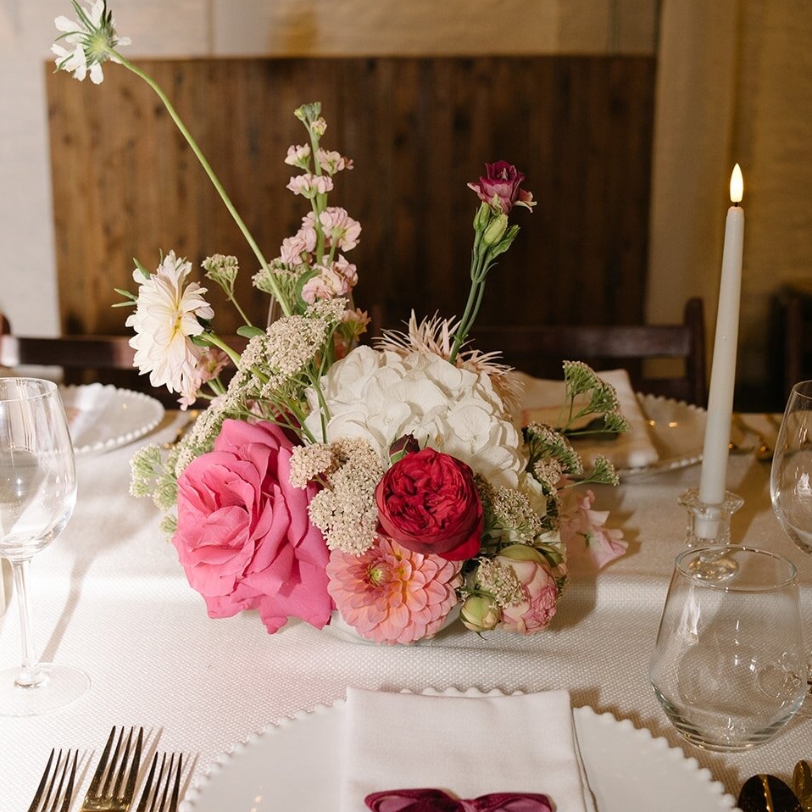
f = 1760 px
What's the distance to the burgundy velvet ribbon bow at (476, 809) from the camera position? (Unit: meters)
Around 0.970 m.
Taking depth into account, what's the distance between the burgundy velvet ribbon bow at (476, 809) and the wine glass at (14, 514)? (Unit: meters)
Around 0.375 m.
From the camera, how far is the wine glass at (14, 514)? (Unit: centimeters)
Around 114.8 cm.
